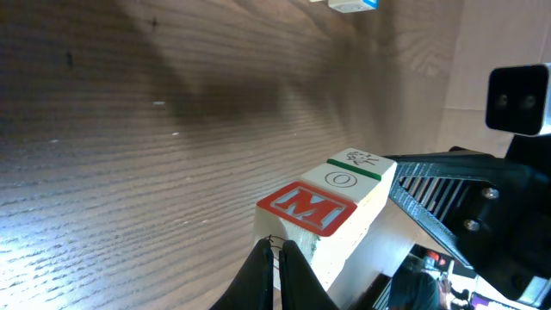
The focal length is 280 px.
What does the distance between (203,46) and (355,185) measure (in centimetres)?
10.5

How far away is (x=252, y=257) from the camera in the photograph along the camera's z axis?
7.8cm

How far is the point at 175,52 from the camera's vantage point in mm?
136

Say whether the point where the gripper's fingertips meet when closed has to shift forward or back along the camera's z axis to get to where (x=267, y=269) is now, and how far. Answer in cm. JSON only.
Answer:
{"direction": "back", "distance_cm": 2.2}

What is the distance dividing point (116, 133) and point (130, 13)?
52 millimetres

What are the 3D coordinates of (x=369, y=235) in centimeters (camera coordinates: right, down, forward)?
(14.8, 12.9, 45.0)

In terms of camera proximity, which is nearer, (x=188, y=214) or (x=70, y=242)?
(x=70, y=242)

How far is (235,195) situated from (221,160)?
0.096 ft

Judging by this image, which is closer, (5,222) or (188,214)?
(5,222)

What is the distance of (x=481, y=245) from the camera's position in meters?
0.159

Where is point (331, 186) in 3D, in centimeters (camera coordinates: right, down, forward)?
(2.3, 1.3, 11.8)

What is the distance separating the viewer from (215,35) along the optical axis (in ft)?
0.499

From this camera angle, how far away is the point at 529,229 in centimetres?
15.3

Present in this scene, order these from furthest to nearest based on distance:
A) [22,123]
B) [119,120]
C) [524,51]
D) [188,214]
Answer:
[524,51] > [188,214] > [119,120] > [22,123]

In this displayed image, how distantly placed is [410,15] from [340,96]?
223 millimetres

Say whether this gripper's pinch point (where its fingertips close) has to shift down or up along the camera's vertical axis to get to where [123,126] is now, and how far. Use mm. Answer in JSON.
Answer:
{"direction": "up", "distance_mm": 47}

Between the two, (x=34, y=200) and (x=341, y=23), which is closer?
(x=34, y=200)

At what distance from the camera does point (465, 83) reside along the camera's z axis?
2.445ft

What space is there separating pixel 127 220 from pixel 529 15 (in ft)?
3.035

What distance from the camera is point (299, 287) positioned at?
2.45 inches

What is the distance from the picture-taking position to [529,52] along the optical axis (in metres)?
0.665

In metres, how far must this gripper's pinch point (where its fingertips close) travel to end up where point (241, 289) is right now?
0.035

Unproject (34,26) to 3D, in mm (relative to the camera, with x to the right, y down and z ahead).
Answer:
(-84, -44, 95)

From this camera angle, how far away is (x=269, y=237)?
3.98 inches

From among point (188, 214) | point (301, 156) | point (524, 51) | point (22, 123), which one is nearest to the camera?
point (22, 123)

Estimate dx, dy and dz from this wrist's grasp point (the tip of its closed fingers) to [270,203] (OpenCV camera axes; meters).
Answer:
(-0.002, -0.016, 0.008)
